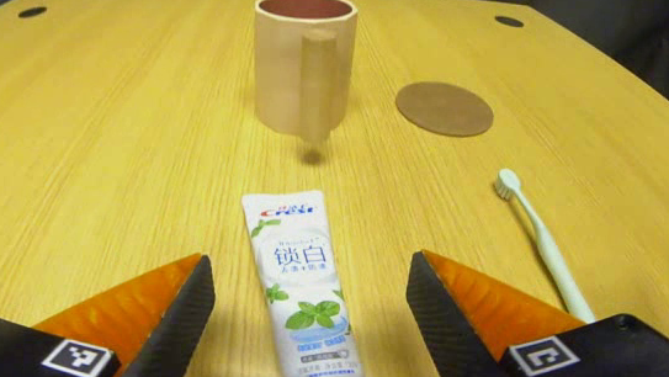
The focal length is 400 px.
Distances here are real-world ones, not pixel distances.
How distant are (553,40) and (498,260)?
1.569 feet

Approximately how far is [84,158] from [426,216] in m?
0.230

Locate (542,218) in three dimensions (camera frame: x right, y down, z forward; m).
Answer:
(0.137, 0.029, 0.236)

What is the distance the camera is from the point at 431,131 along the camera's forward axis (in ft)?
0.972

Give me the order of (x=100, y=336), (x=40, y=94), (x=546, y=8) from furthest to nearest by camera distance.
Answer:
(x=546, y=8), (x=40, y=94), (x=100, y=336)

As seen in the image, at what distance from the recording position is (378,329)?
180 millimetres

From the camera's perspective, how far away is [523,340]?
94 millimetres

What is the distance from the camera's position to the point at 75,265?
0.579ft

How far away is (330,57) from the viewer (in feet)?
0.675

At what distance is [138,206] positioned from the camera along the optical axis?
215mm

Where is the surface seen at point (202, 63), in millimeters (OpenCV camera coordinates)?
(-130, -135, 351)

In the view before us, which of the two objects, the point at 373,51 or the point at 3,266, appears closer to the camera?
the point at 3,266

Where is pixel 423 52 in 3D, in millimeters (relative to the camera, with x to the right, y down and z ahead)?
(102, -169, 407)

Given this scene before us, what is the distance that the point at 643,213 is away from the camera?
0.792 ft

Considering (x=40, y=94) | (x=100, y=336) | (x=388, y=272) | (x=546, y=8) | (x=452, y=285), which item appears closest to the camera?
(x=100, y=336)

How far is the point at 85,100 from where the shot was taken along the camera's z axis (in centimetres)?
28.3

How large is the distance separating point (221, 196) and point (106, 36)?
0.327 meters

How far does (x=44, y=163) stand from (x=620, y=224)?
412 millimetres

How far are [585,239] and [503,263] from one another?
7.1 centimetres

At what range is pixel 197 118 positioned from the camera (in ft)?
0.937

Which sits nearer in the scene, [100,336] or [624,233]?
[100,336]

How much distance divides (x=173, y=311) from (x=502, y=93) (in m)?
0.356

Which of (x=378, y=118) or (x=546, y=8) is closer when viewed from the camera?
(x=378, y=118)
